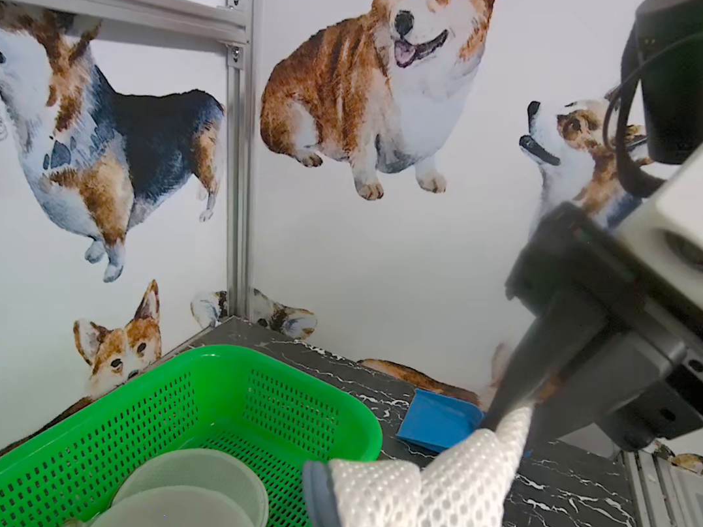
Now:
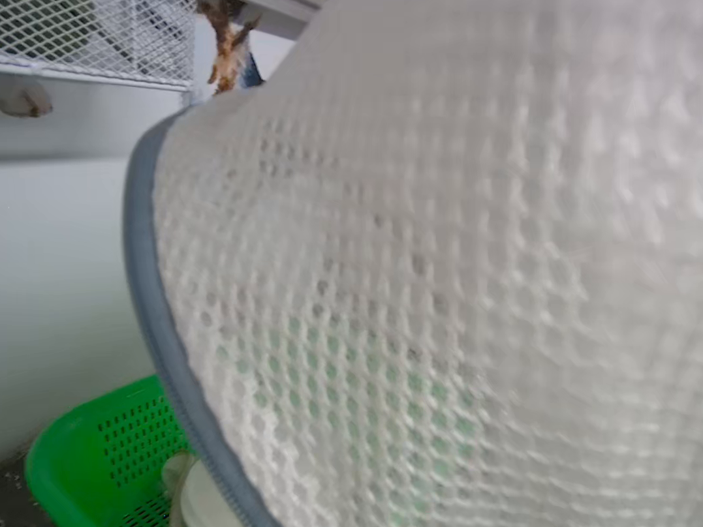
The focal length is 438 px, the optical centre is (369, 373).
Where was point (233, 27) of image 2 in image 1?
[67, 39]
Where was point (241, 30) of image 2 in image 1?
[79, 42]
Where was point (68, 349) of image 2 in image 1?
out of view
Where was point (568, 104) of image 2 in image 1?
moved
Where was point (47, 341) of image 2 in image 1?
out of view
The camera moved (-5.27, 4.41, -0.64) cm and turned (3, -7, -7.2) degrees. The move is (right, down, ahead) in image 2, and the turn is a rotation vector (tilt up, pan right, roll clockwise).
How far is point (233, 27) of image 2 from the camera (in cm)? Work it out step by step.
Match in image 1: (67, 39)
Lens distortion: small, but non-square pixels can throw off triangulation
Depth: about 48.3 cm
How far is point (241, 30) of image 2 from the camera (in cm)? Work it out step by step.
Match in image 1: (79, 42)
Lens distortion: small, but non-square pixels can throw off triangulation
Depth: about 49.3 cm
